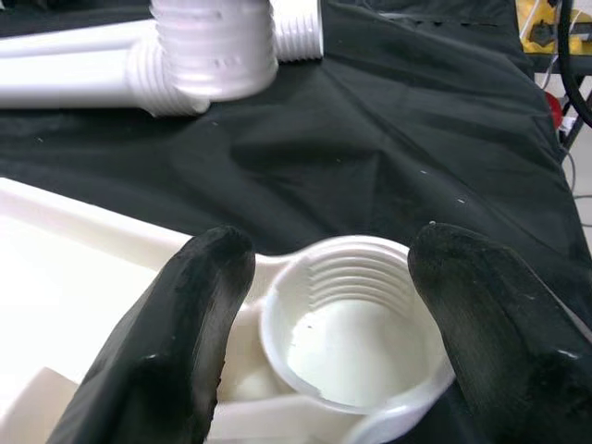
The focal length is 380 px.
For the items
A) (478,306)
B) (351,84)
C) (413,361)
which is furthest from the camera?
(351,84)

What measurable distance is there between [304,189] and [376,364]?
0.083 m

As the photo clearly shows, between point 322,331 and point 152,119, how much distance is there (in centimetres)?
16.2

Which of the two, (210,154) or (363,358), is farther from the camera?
(210,154)

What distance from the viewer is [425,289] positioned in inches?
3.81

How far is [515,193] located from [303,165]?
92 millimetres

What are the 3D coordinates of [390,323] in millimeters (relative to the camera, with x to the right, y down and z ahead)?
(27, 30, 112)

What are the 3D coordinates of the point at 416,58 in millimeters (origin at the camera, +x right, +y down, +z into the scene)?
(77, -108, 247)

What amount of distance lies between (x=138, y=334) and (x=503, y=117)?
202 mm

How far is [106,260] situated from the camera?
13.7cm

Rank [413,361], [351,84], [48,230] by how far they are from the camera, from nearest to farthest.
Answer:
[413,361], [48,230], [351,84]

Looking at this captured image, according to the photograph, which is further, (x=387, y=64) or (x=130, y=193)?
(x=387, y=64)

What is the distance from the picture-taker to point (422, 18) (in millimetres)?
292

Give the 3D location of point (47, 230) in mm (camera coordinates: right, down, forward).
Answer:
(-102, 4, 150)

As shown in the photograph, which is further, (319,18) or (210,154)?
(319,18)

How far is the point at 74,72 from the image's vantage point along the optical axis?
21.0 cm

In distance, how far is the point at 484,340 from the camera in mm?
67

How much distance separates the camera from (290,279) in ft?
0.375

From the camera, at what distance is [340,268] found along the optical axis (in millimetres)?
117

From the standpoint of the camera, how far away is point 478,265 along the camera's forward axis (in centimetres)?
7.1

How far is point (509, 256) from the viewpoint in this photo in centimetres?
7.0

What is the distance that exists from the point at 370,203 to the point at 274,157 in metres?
0.054

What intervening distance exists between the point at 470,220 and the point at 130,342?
12.7cm
